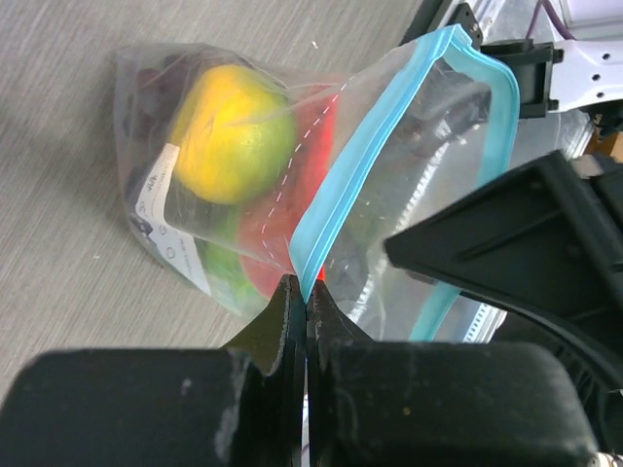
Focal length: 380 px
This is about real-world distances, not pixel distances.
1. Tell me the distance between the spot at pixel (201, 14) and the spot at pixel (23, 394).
13.7 inches
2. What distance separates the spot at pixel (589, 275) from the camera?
5.7 inches
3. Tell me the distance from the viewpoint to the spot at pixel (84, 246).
12.0 inches
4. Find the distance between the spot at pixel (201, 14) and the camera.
12.2 inches
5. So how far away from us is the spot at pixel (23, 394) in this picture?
1.3 inches
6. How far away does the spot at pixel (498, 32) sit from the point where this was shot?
21.8 inches
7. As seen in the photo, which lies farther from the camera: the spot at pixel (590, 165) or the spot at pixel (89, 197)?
The spot at pixel (89, 197)
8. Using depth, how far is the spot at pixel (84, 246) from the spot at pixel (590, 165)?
13.2 inches
